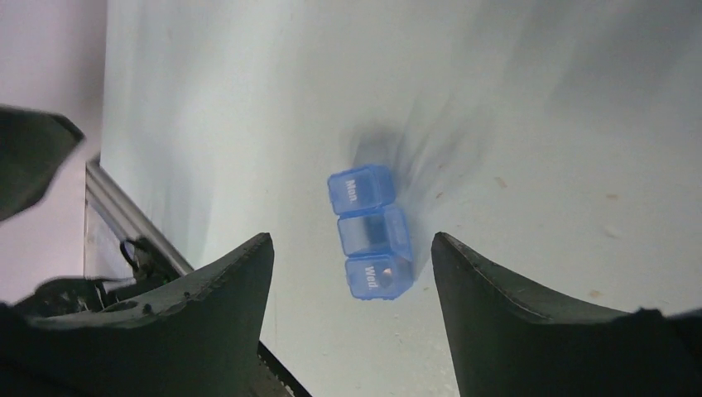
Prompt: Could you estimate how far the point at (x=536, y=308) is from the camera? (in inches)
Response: I'd estimate 2.9 in.

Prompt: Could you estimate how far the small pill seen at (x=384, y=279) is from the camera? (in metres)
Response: Depth: 0.225 m.

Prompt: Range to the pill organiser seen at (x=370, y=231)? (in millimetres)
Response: It's 231 mm away.

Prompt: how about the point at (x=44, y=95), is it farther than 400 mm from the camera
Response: yes

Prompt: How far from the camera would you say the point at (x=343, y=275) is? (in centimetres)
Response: About 27.5 cm.

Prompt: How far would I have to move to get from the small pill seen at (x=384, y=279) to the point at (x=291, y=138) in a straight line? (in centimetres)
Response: Roughly 13.9 cm.

